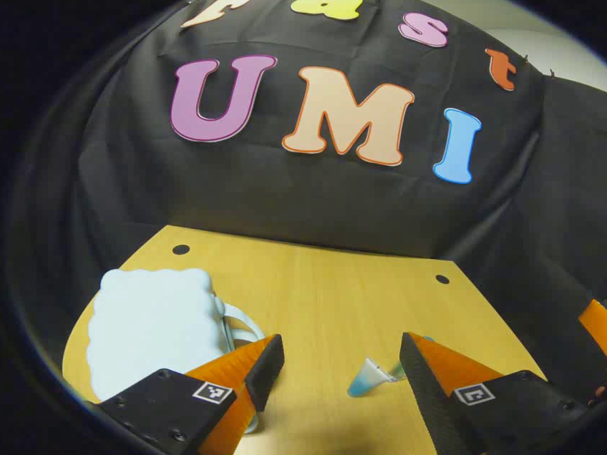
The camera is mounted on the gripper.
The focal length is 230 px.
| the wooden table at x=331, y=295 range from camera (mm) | 596 |
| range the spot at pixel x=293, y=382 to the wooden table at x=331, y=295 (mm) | 299 |
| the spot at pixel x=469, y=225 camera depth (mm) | 680 |
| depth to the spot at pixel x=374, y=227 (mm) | 710 |
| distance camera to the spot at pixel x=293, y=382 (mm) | 346 |
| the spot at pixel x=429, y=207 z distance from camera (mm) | 650 |
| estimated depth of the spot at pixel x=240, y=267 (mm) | 654 |
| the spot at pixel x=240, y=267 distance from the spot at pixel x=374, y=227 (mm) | 439 |
